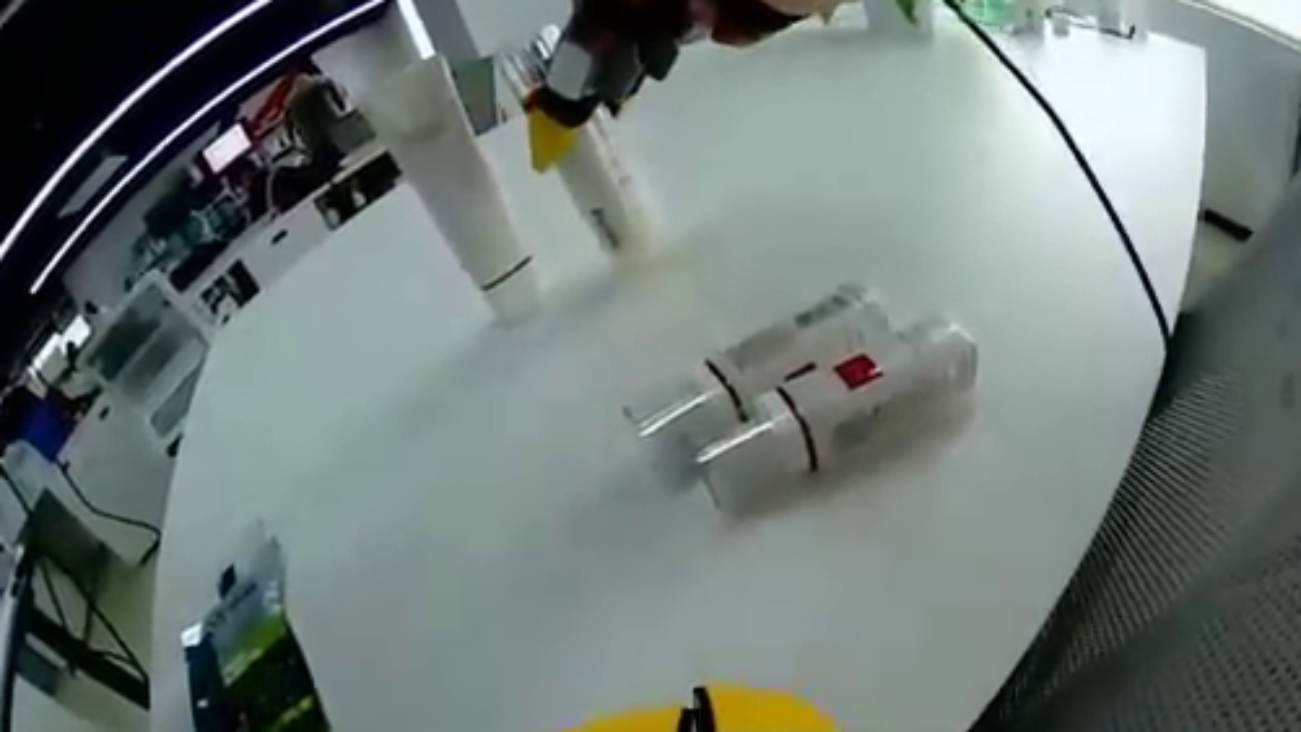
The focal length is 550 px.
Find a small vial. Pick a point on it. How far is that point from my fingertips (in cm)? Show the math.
Where the fingertips would meet: at (665, 650), depth ≈ 12.4 cm
Small vial: at (837, 411), depth ≈ 19.1 cm
Forward = object depth - fingertip depth = 19.1 - 12.4 = 6.7 cm
Right of the fingertips ≈ 6.0 cm
Down from the fingertips ≈ -6.1 cm
Total distance = √(forward² + right² + down²) = √(6.7² + 6.0² + (-6.1)²) = 10.9 cm
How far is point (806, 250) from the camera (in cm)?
31.2
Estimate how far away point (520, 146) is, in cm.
72.4
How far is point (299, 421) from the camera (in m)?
0.372
